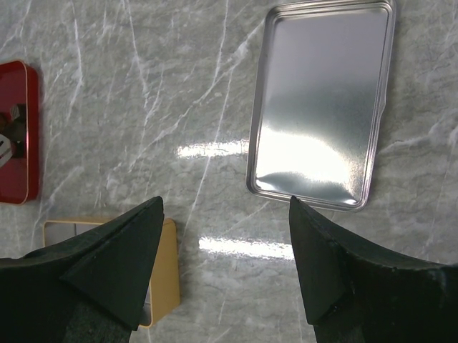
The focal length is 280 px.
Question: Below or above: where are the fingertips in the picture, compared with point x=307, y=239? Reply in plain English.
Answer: In the picture, the fingertips are above point x=307, y=239.

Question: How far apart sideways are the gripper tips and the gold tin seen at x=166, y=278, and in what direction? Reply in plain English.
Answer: Close to 3 inches left.

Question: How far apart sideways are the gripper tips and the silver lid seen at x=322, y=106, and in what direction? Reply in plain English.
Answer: Close to 4 inches right.

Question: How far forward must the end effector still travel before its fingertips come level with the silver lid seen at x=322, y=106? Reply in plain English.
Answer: Around 6 inches forward.

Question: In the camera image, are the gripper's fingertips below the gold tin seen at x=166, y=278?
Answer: No.

